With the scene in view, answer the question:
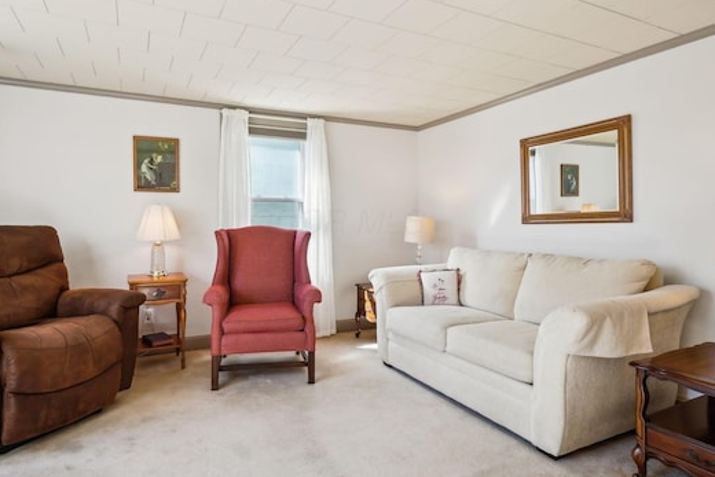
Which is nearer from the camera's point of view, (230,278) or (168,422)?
(168,422)

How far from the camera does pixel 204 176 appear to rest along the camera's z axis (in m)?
3.98

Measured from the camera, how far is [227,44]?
265 centimetres

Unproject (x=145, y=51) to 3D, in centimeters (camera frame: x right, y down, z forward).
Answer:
(-142, -125, 272)

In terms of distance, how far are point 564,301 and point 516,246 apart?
3.53ft

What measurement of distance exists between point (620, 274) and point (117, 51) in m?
3.50

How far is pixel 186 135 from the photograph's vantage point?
12.8ft

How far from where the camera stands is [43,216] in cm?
336

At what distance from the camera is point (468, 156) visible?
171 inches

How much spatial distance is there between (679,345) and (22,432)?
3.78 metres

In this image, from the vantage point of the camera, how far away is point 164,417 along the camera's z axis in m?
2.59

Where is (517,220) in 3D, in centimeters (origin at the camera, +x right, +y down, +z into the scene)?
(141, -16, 384)

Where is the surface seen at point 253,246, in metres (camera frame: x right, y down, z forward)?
(-0.91, 0.07, 3.66)

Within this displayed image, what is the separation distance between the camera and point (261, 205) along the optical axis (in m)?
4.36

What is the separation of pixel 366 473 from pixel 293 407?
85 cm

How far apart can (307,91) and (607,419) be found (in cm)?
309

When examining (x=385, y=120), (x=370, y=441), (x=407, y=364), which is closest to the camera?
(x=370, y=441)

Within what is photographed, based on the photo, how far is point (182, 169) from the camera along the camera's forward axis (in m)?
3.89

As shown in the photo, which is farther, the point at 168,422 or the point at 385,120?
the point at 385,120

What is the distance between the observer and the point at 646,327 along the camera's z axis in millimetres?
2182

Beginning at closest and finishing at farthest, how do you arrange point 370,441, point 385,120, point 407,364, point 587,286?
point 370,441
point 587,286
point 407,364
point 385,120

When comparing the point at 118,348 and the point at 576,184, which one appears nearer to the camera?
the point at 118,348

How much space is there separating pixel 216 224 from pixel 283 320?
4.68ft
